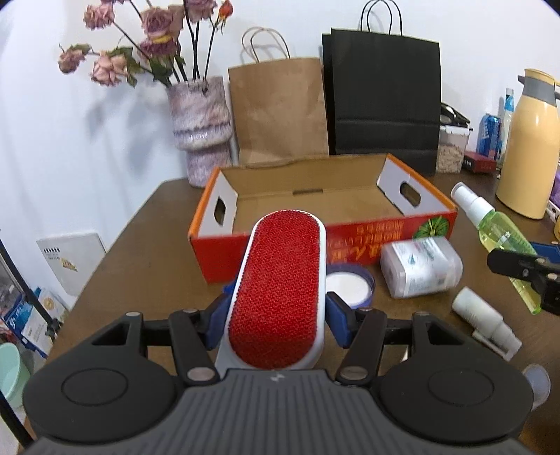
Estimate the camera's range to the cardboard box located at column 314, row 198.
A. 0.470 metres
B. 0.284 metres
A. 0.470 metres

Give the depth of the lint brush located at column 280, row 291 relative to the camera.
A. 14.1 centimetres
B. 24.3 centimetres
A. 14.1 centimetres

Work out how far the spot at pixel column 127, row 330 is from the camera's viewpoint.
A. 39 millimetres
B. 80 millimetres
B. 80 millimetres

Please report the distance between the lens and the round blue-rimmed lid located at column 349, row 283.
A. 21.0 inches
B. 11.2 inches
B. 11.2 inches

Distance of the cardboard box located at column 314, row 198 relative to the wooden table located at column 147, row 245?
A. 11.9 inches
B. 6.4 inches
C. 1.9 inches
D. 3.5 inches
A. 11.9 inches

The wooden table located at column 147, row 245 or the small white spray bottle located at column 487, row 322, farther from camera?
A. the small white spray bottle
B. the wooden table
B. the wooden table

